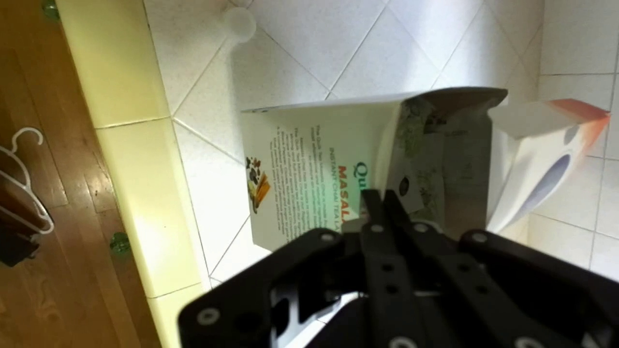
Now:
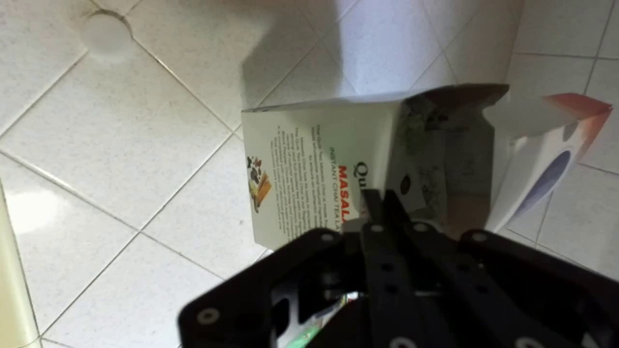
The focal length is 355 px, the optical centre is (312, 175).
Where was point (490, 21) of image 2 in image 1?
out of view
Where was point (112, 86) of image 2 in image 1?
[244, 63]
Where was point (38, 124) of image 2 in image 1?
[199, 98]
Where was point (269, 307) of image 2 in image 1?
on the gripper
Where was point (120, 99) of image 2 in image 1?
[250, 73]
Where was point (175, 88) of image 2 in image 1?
[286, 59]
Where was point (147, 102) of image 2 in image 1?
[268, 73]
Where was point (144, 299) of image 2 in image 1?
hidden
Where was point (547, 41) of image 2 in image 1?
out of view
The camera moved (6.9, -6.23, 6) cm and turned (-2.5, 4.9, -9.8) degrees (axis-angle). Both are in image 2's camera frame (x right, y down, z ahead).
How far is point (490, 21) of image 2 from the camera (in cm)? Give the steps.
Same point in image 1: out of view, so can't triangulate
Estimated depth ≈ 40.7 cm
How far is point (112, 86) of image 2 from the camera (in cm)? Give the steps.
Same point in image 1: (244, 63)
Lens distortion: small
With the camera's turn undone = (244, 63) rotated by (2.5, -4.9, 9.8) degrees = (233, 31)
Shift in x = 233 − 112 = 121 px
Pixels from centre = 233 − 312 = -79 px
Depth = (focal length × move right − pixels from centre × move ahead) / shift = (355 × 6.9 − (-79) × 6) / 121 = (2449.5 − (-474)) / 121 = 2923.5 / 121 = 24.2 cm
